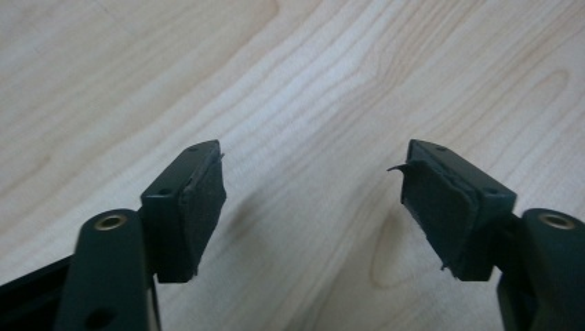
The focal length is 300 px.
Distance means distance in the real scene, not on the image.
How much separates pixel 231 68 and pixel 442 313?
0.427ft

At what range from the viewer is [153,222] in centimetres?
6.7

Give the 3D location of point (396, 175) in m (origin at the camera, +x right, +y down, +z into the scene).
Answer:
(0.041, 0.004, 0.117)

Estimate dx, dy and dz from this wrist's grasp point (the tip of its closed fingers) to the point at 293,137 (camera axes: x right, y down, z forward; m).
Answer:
(-0.010, -0.014, 0.014)

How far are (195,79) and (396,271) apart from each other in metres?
0.118

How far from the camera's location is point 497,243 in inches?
2.64

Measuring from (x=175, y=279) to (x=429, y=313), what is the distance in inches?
3.14

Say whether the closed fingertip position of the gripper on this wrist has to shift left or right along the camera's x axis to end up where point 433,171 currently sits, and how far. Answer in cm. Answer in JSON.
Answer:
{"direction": "right", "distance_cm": 2.8}

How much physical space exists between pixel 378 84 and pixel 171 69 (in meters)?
0.097

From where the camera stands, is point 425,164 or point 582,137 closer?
point 425,164

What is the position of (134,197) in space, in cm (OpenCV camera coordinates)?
(-6.2, 1.3, 11.8)

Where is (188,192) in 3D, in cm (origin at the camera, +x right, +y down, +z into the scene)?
(-2.4, 0.6, 6.9)

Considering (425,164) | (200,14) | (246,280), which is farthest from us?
(200,14)

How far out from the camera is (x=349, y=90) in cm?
13.4

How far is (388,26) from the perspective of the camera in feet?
0.485

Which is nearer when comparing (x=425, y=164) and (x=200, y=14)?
(x=425, y=164)

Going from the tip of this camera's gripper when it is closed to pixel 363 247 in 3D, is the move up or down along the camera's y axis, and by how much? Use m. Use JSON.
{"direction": "down", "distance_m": 0.027}

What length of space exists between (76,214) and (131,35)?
94mm

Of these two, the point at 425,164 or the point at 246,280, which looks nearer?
the point at 425,164

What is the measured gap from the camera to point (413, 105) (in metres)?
0.129

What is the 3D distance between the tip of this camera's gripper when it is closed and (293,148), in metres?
0.018

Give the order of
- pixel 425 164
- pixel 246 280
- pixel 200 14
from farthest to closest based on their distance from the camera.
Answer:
pixel 200 14, pixel 246 280, pixel 425 164

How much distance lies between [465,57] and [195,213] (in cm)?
13.8

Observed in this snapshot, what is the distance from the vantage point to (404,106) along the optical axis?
12.9cm

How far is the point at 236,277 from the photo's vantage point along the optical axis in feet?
0.342

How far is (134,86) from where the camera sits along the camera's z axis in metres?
0.140

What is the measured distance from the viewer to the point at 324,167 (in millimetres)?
120
